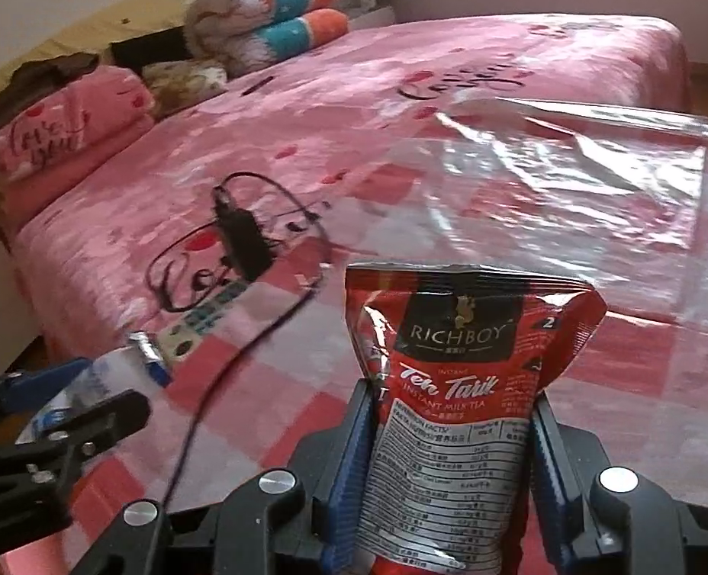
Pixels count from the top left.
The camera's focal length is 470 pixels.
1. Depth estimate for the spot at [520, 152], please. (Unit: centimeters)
37.9 cm
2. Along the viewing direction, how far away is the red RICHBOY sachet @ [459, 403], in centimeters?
10.4 cm
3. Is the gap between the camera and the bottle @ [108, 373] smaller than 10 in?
yes
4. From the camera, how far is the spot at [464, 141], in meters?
0.422 m
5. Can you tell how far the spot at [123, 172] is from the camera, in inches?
49.2 in
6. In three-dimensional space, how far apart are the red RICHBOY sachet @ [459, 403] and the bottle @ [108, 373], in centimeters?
16.3 cm
